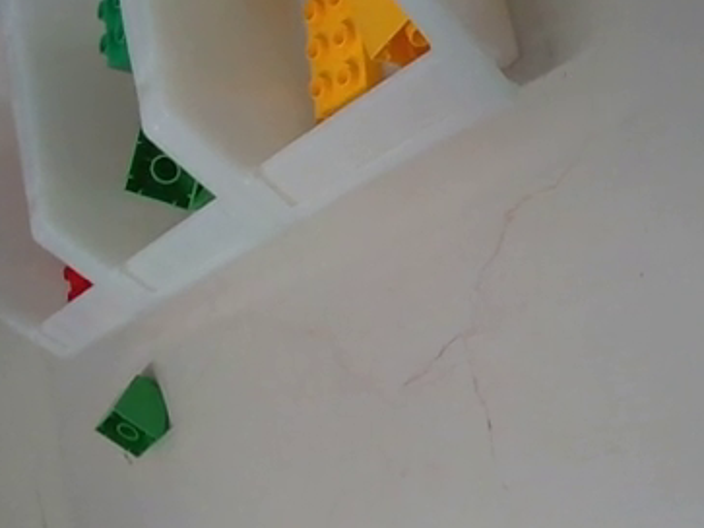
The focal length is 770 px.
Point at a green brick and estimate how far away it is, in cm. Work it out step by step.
Position in the image: (136, 424)
Endpoints: (121, 446), (160, 390)
Size in pixels = √((160 - 121)² + (446 - 390)²) = 68 px
Real size ≈ 4.1 cm
Depth = focal length × real size / size in pixels = 770 × 4.1 / 68 = 46.4 cm
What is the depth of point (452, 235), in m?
0.286
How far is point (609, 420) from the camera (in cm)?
24.6
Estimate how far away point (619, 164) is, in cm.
23.8
